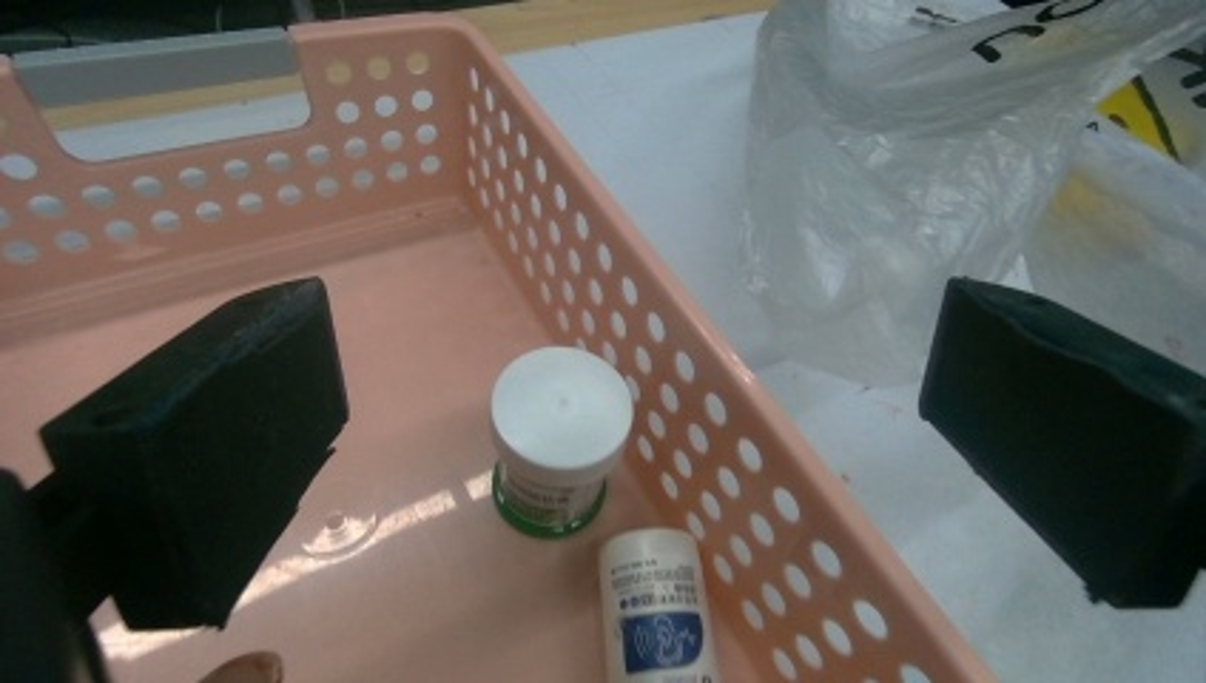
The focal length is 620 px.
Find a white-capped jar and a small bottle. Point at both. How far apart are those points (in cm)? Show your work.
White-capped jar: at (561, 439), depth ≈ 16.6 cm
Small bottle: at (655, 613), depth ≈ 16.6 cm
Offset across the image ≈ 5.3 cm
Depth offset = 16.6 - 16.6 = 0.0 cm
Distance = sqrt(offset across the image^2 + depth offset^2) = sqrt(5.3^2 + 0.0^2) = 5.3 cm
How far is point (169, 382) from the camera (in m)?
0.059
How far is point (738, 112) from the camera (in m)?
0.372
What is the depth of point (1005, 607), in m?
0.215
